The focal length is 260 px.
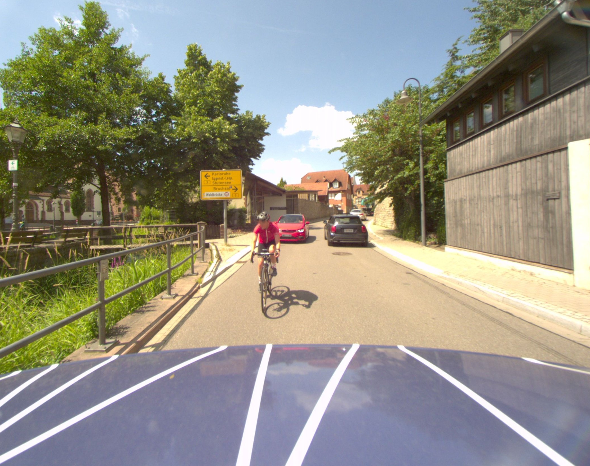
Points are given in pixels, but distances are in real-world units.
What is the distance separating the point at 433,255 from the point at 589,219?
5.37 meters

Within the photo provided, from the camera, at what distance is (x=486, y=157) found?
7.26 meters

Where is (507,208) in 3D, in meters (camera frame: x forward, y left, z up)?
(6.54, -4.90, 0.59)

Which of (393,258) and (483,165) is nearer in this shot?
(483,165)

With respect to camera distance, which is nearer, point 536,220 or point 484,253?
point 536,220

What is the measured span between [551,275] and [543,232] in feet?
2.67

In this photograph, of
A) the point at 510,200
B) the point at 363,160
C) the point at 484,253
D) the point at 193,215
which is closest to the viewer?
the point at 510,200

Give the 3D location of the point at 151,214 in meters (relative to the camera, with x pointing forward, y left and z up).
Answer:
(25.25, 15.10, 1.96)

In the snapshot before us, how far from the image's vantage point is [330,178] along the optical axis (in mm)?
67305

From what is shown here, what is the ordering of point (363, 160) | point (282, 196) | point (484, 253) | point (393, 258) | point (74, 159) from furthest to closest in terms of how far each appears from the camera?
point (282, 196) → point (363, 160) → point (74, 159) → point (393, 258) → point (484, 253)

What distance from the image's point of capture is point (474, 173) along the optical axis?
788 cm

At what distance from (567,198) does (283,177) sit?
52232 millimetres

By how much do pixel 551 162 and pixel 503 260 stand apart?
2521mm

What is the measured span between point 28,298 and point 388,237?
16.2 meters

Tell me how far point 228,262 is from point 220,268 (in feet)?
3.21

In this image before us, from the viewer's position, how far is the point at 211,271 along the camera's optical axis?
6.95m

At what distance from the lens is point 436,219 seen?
13.6 metres

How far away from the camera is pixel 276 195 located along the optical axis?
27.2 m

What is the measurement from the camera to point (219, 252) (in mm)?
9833

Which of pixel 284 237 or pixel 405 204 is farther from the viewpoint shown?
pixel 405 204

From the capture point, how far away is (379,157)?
38.5ft

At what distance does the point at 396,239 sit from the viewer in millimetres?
14677

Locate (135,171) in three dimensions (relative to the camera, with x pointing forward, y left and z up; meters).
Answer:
(18.16, 12.32, 4.71)
